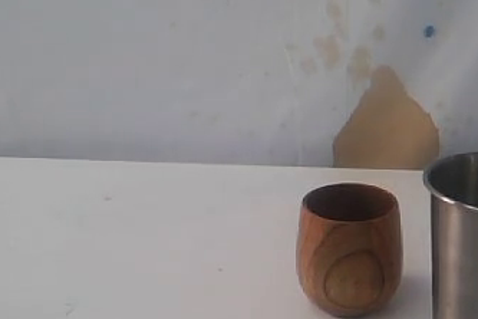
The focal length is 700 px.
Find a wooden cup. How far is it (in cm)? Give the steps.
Position in the image: (348, 253)
Edge pixels: (350, 183), (350, 316)
Apparent size = 316 − 183 = 133 px
Physical size ≈ 9.5 cm
Depth = focal length × physical size / apparent size = 700 × 9.5 / 133 = 50.0 cm
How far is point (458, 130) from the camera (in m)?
0.756
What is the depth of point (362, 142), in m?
0.774
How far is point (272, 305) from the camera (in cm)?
51.3
